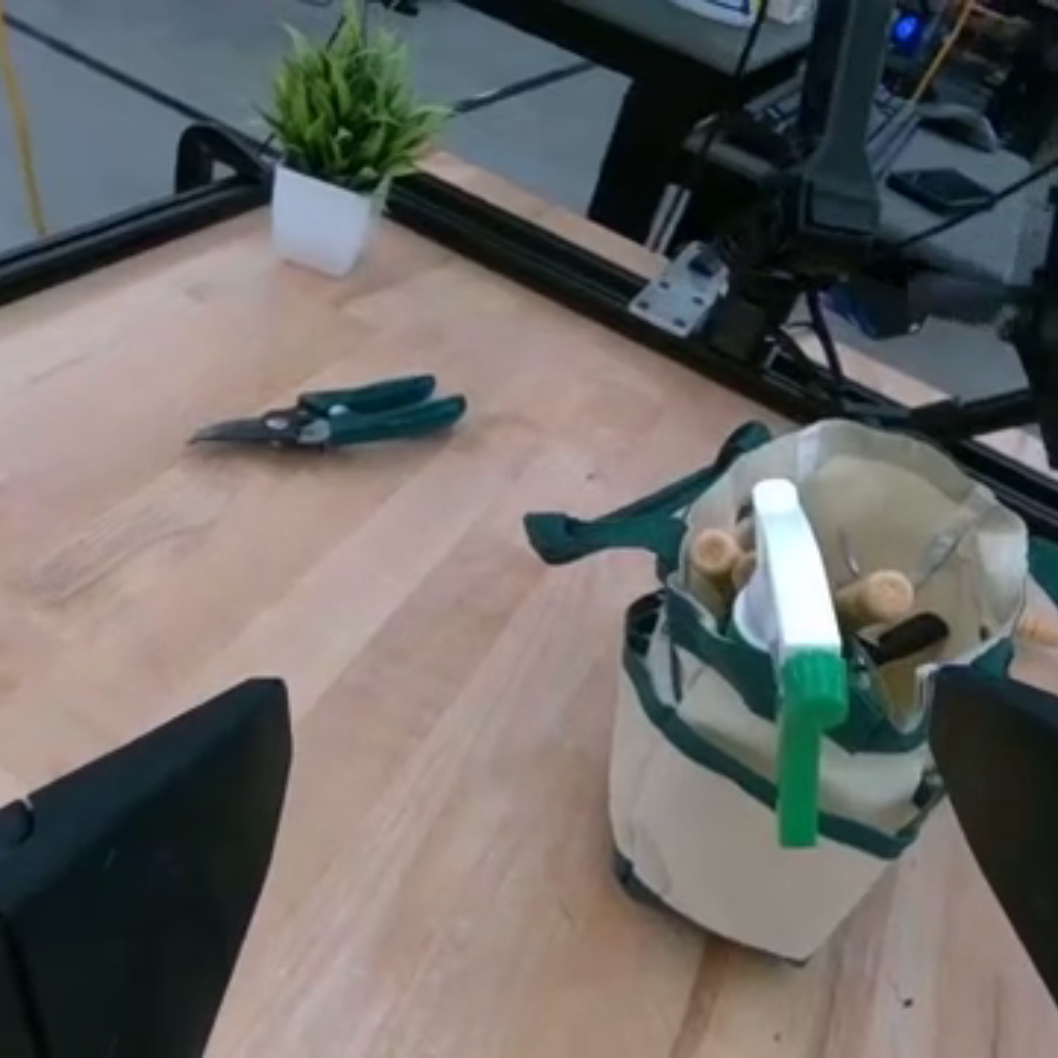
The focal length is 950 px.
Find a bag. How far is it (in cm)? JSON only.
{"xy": [903, 515], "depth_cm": 43.5}
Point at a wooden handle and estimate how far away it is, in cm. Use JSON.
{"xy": [877, 601], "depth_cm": 33.1}
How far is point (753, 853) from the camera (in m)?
0.319
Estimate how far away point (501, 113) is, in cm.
354.3
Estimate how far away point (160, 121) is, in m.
3.052
